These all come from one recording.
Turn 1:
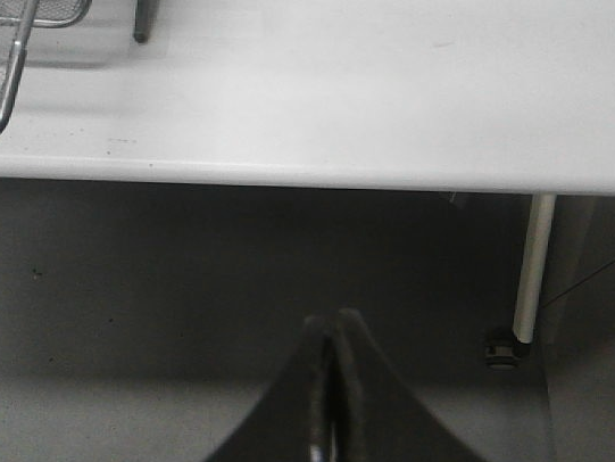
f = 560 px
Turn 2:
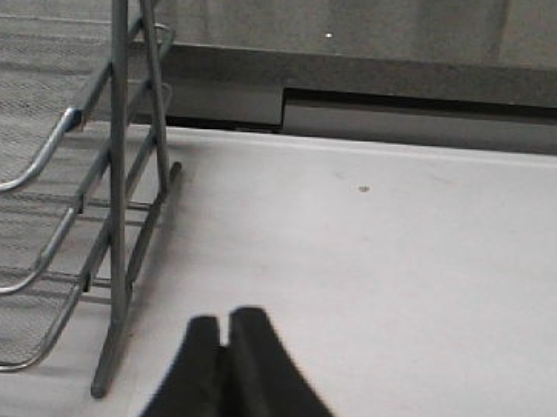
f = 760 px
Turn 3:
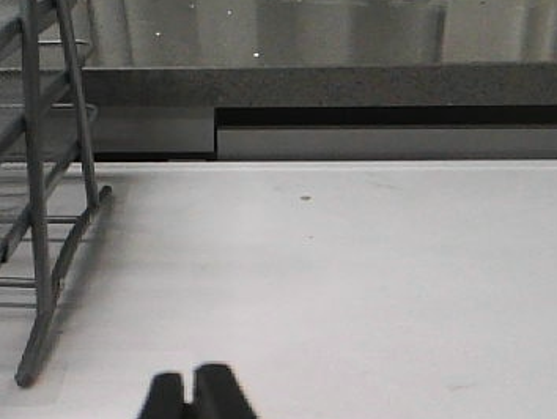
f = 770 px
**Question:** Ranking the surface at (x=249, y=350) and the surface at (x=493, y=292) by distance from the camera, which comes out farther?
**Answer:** The surface at (x=493, y=292) is the farther one.

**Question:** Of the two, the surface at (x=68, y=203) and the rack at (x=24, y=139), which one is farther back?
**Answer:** Looks like the surface at (x=68, y=203).

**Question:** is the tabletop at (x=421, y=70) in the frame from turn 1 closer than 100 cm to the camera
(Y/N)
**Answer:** Y

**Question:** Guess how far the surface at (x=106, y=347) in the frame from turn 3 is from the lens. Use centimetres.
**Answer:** Looks like 46.5 cm.

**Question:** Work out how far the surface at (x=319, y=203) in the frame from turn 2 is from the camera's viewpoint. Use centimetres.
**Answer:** Looks like 67.7 cm.

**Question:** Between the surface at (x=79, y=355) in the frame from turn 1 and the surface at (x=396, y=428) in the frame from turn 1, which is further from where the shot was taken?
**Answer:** Probably the surface at (x=79, y=355) in the frame from turn 1.

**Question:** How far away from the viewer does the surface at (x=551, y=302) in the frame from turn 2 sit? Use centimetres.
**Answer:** About 58.6 cm from the camera.

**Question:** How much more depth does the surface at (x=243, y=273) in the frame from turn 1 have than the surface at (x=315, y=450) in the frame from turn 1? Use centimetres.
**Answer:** The surface at (x=243, y=273) in the frame from turn 1 is 109.6 cm farther back.

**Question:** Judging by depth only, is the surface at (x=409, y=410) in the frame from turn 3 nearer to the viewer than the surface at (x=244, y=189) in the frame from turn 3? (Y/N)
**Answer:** Y

